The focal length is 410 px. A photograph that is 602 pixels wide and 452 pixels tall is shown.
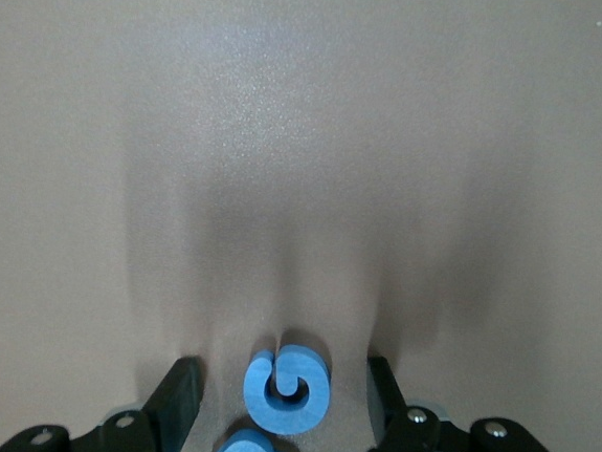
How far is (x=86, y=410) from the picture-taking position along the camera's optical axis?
15.8 centimetres

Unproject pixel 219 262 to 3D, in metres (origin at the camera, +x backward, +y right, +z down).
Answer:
(-0.149, -0.030, 0.013)

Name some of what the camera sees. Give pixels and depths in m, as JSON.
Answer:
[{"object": "blue letter", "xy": [288, 390], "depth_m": 0.147}]

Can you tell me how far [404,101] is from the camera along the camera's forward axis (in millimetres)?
140

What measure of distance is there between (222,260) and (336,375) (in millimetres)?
61

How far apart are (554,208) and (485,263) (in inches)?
1.23

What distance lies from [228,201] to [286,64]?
5.2 centimetres

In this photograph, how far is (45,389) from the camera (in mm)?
158

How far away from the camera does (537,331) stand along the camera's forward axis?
14.7 cm

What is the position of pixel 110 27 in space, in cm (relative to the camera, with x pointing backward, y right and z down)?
(-14.2, -6.7, -7.0)

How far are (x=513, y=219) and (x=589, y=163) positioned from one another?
0.033 metres

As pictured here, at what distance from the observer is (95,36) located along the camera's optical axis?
0.143 metres

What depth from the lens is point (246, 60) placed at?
0.141 m

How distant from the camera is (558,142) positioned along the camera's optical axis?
5.49 inches

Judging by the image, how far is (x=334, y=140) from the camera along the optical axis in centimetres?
14.3
